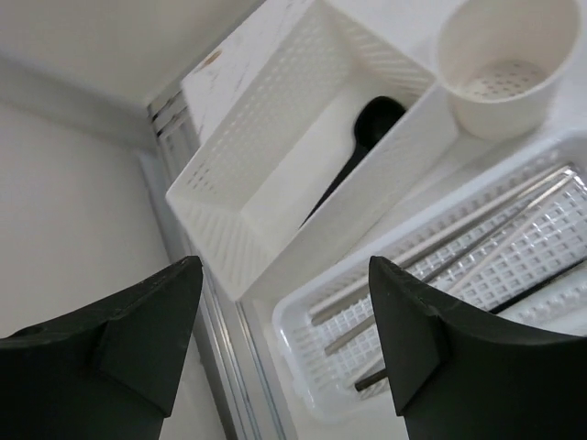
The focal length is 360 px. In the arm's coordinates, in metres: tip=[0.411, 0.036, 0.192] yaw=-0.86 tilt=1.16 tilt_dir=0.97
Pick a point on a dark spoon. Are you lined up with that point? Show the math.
Dark spoon: at (380, 115)
Going straight down, the gripper lands at: (398, 279)
Error right in the image ~ 0.002 m
Error up in the image ~ 0.134 m
Image right, in the arm's axes = (cos(yaw), sin(yaw)) = (cos(-0.86), sin(-0.86)) = (0.652, -0.758)
Image up, in the arm's axes = (-sin(yaw), cos(yaw)) = (0.758, 0.652)
Move = error right * image right + error up * image up = 0.002 * (0.652, -0.758) + 0.134 * (0.758, 0.652) = (0.103, 0.086) m
New position = tip + move = (0.411, 0.036) + (0.103, 0.086) = (0.514, 0.122) m
Length of the move = sqrt(0.103**2 + 0.086**2) = 0.134 m
Lined up (within 0.02 m)? 0.134 >= 0.02, so no
